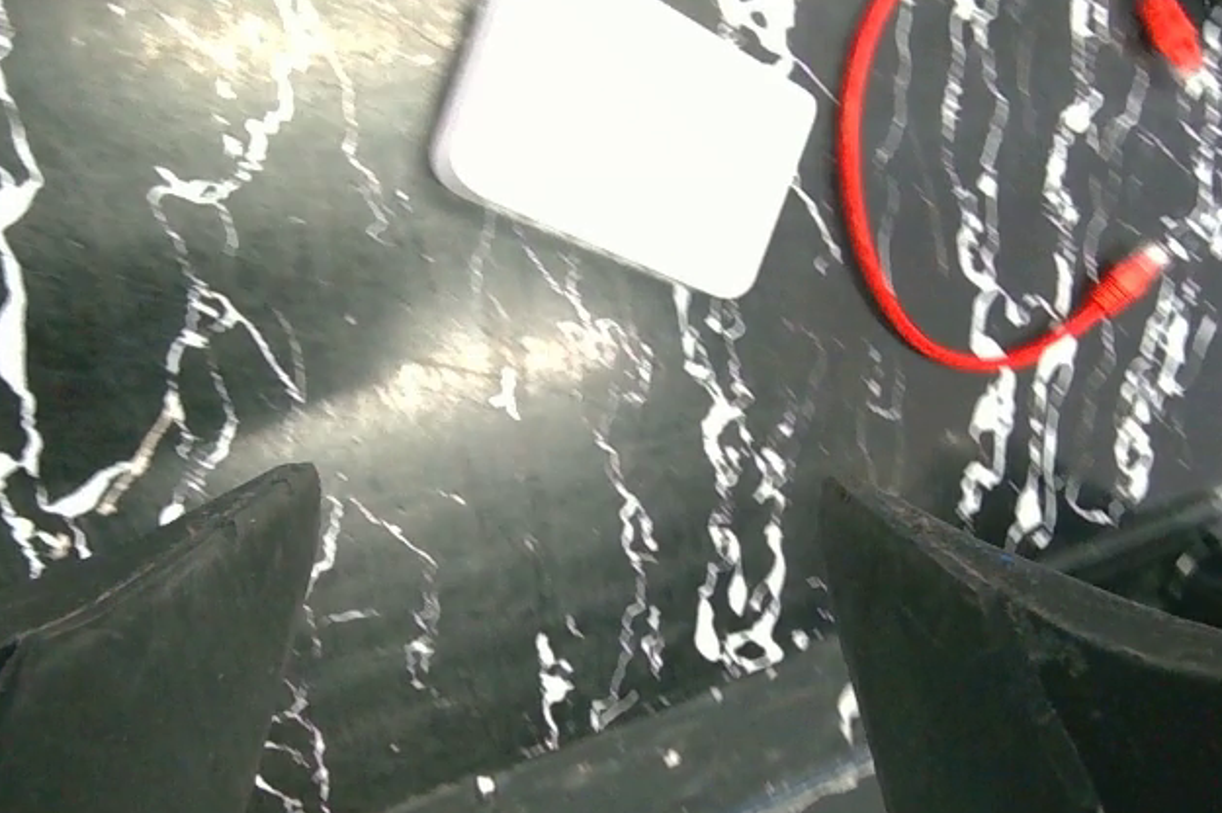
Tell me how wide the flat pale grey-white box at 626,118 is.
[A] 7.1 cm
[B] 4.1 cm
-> A
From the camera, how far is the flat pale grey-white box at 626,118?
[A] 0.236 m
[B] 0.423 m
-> A
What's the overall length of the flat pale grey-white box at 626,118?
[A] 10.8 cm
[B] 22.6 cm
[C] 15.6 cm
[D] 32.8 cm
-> A
